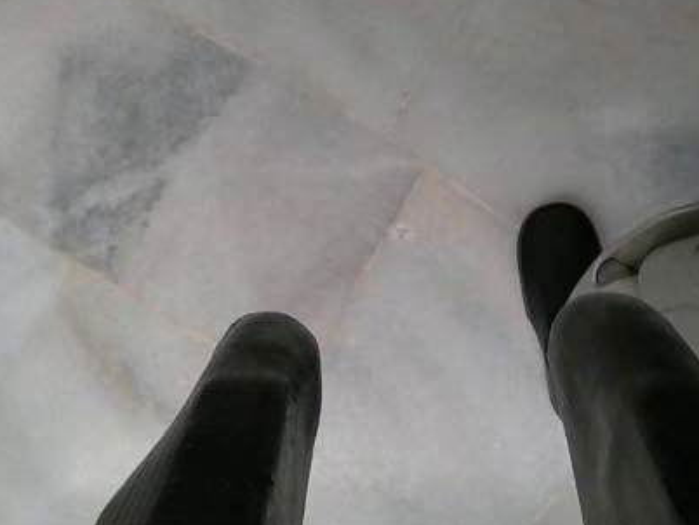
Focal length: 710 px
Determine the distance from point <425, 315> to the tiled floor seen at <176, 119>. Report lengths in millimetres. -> ~293 millimeters
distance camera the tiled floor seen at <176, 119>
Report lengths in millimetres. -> ~674 millimeters
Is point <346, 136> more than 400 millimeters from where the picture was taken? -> yes
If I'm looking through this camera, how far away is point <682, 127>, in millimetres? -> ~585 millimeters
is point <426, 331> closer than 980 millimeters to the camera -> yes
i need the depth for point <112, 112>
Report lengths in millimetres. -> ~687 millimeters
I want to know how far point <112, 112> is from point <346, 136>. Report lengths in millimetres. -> ~227 millimeters
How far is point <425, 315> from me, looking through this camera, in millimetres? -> ~645 millimeters
